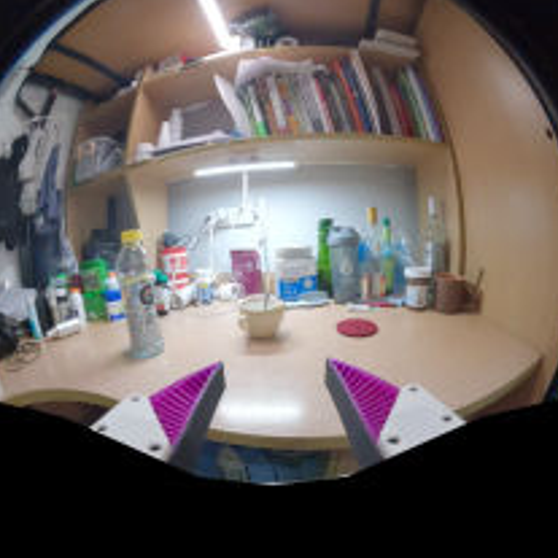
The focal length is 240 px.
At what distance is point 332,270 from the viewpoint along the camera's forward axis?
0.692 meters

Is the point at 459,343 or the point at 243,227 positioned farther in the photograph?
the point at 243,227

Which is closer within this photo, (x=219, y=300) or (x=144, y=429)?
(x=144, y=429)

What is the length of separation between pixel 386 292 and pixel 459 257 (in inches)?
10.56

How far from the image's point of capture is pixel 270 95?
1.729ft

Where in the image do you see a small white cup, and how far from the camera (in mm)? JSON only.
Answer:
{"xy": [260, 316], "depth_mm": 445}

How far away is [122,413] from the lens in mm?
69

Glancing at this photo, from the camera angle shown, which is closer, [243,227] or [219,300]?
[219,300]

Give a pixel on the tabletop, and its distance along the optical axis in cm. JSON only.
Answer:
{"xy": [281, 376], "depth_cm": 33.7}

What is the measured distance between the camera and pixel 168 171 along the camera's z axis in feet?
2.269

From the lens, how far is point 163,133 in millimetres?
579

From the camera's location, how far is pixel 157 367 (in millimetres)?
343

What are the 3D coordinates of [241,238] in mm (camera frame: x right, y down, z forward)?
(-158, -170, 973)

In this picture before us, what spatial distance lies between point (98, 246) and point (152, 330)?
565 millimetres

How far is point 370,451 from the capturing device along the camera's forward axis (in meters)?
0.063

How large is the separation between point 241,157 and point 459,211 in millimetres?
672

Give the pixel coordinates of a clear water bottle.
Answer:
(144, 300)

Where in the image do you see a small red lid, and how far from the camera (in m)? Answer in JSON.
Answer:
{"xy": [357, 327], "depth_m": 0.493}

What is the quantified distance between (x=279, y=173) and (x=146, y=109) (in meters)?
0.621

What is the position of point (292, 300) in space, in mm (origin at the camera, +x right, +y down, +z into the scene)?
(43, 68, 740)

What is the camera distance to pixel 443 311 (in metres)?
0.516
